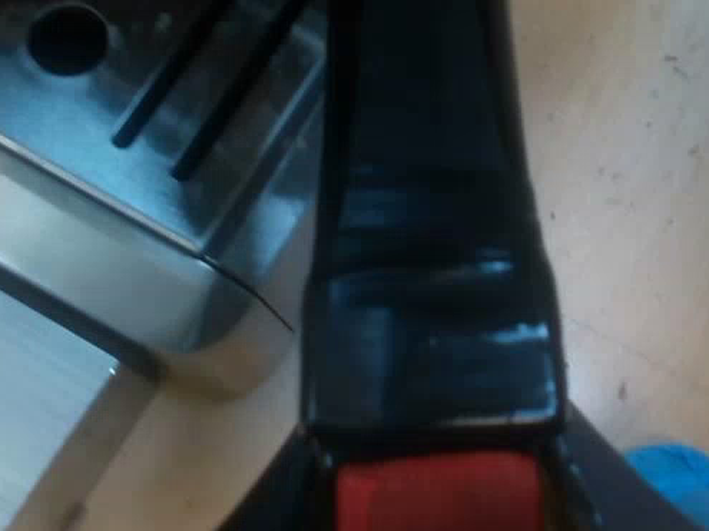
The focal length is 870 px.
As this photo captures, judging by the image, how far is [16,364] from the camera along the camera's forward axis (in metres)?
0.198

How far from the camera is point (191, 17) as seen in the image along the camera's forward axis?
213 millimetres

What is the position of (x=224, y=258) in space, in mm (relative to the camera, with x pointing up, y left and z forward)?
(2, 30, 200)

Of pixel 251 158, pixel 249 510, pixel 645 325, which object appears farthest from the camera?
pixel 645 325

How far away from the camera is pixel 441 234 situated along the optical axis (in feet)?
0.311

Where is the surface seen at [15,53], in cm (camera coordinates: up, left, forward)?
(5.0, 7.9, 20.9)

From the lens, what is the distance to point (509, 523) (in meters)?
0.088

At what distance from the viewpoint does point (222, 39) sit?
21.3cm

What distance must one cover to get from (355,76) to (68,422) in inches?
4.96

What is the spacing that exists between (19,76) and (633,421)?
0.189m

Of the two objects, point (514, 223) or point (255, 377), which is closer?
point (514, 223)

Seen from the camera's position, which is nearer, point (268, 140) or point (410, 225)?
point (410, 225)

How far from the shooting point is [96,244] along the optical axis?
20.1cm

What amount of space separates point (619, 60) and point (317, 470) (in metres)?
0.224

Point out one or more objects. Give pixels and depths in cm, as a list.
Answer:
- blue tamper (706,497): 20.0 cm

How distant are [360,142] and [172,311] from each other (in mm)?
111

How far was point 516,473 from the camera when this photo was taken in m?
0.089

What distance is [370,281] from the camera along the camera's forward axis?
9.3 centimetres
